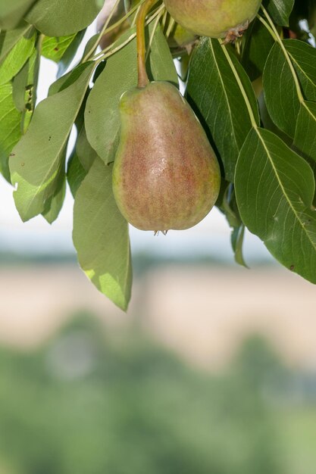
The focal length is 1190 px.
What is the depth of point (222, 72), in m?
0.796
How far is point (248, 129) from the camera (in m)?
0.797
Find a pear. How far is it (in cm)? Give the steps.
Location: (163, 161)
Edge pixels: (151, 82), (173, 228)
Apparent size = sqrt((173 - 151)^2 + (228 - 82)^2) = 148 px
Physical size ≈ 8.9 cm
Depth = focal length * physical size / apparent size = 1190 * 8.9 / 148 = 71.6 cm
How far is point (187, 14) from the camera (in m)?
0.693
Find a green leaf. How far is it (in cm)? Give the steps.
Location: (46, 145)
Edge pixels: (20, 216), (89, 62)
Apparent size = sqrt((89 - 20)^2 + (216 - 62)^2) = 169 px
Physical size ≈ 11.1 cm
Depth = focal length * physical size / apparent size = 1190 * 11.1 / 169 = 78.2 cm
